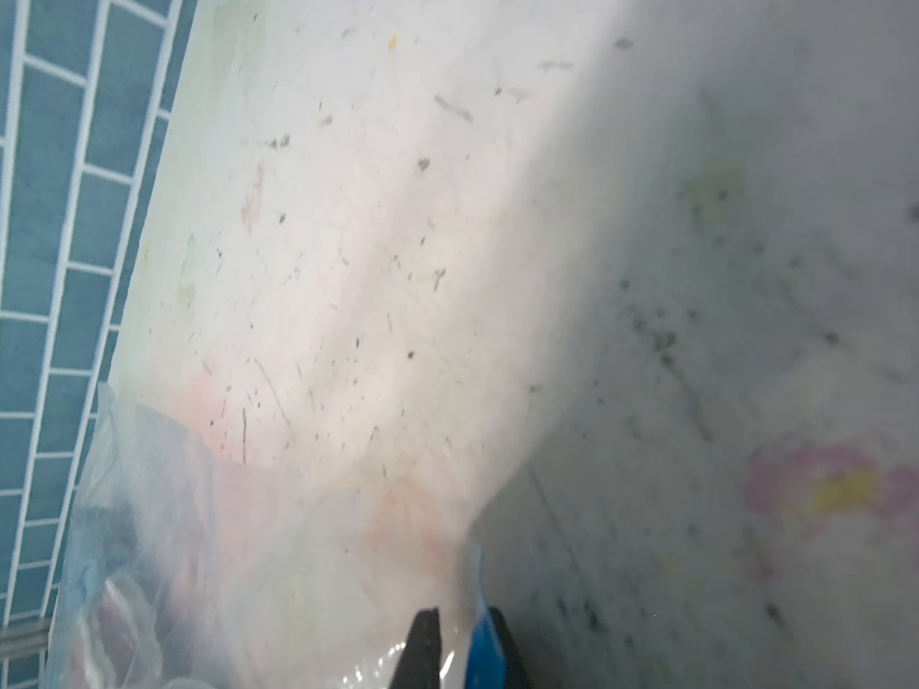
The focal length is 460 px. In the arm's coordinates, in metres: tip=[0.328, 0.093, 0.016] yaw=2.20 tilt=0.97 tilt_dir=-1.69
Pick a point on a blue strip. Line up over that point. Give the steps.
Blue strip: pixel (485, 657)
Going straight down, the gripper lands at: (480, 618)
Gap right in the image: about 0.015 m
Gap up in the image: about 0.002 m
Image right, in the arm's axes = (cos(yaw), sin(yaw)) = (cos(2.20), sin(2.20)) = (-0.589, 0.808)
Image up, in the arm's axes = (-sin(yaw), cos(yaw)) = (-0.808, -0.589)
Move = gap right * image right + gap up * image up = 0.015 * (-0.589, 0.808) + 0.002 * (-0.808, -0.589) = (-0.010, 0.011) m
New position = tip + move = (0.328, 0.093) + (-0.010, 0.011) = (0.318, 0.104) m
Length of the move = sqrt((-0.010)^2 + 0.011^2) = 0.015 m
Already lined up (within 0.02 m)? 0.015 < 0.02, so yes
